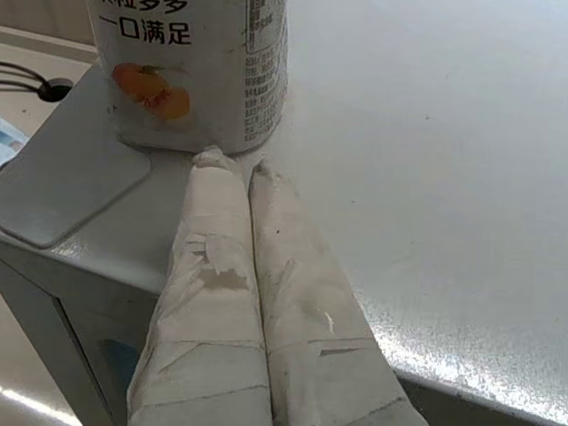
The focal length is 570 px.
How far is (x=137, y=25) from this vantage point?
12.8cm

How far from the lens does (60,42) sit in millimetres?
910

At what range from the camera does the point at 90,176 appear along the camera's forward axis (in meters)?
0.154

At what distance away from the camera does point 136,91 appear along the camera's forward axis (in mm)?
138

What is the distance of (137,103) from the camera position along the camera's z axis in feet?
0.461

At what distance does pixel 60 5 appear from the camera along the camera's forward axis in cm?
86.1

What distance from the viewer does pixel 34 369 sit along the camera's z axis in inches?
22.89

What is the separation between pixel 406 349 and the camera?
0.084 metres

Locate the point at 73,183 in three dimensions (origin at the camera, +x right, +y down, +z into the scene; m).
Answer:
(-0.057, -0.008, 0.149)

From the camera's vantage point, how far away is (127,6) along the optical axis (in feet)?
0.414
